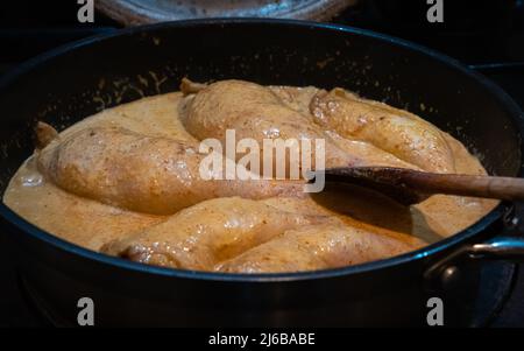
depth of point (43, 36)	28.4 in.
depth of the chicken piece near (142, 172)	21.4 in.
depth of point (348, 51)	25.7 in.
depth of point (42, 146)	23.7 in.
